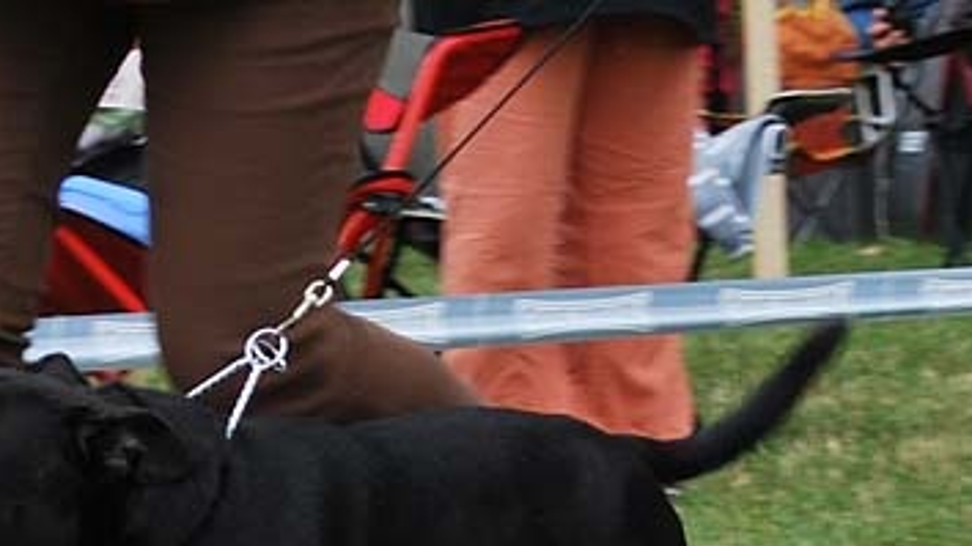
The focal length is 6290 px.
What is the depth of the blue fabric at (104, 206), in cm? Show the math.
Opposite edges: (62, 183), (150, 222)
Real span: about 22.2 cm
Span in the image = sqrt((150 - 62)^2 + (222 - 183)^2) = 96 px
Distance from the camera = focal length * real span / span in the image = 6290 * 22.2 / 96 = 1454.6 cm
